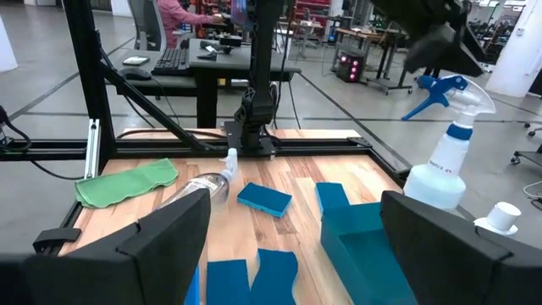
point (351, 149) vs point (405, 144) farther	point (405, 144)
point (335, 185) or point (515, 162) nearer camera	point (335, 185)
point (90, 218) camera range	0.51 m
